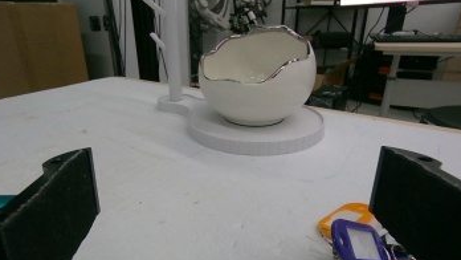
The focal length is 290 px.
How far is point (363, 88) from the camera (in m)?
2.44
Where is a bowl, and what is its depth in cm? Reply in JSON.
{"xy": [257, 68], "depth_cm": 37.9}
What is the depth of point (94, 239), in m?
0.19
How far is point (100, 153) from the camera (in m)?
0.32
